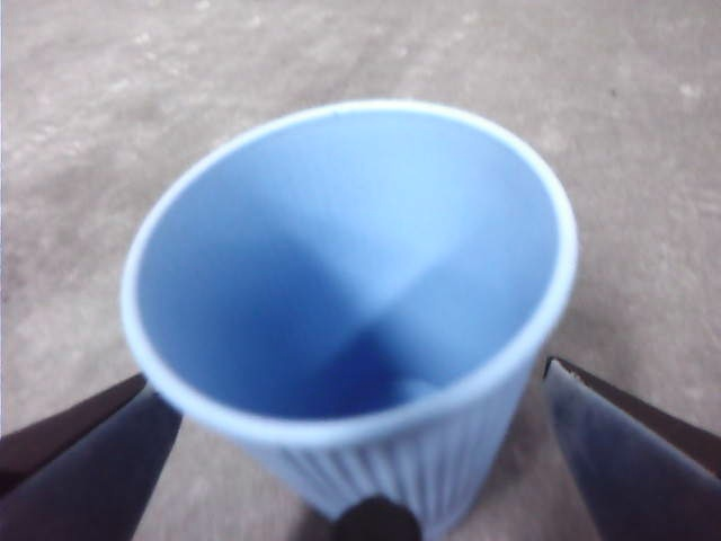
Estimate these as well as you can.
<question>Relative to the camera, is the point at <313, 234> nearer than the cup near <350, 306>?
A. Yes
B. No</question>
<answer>A</answer>
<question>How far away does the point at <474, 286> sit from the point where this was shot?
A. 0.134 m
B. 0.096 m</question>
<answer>A</answer>
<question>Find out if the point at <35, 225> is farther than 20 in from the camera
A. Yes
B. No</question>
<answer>B</answer>
